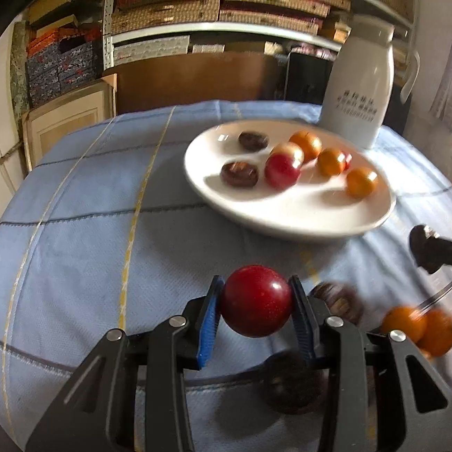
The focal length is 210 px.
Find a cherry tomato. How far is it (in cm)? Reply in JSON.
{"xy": [255, 300], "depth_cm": 9.4}
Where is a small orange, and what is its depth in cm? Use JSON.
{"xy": [408, 319], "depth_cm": 11.8}
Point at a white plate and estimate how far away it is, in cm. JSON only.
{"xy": [315, 209], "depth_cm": 22.3}
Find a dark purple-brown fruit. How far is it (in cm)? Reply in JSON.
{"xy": [342, 300], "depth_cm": 13.8}
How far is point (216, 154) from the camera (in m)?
0.270
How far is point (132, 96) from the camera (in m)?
0.777
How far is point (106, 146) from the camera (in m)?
0.303
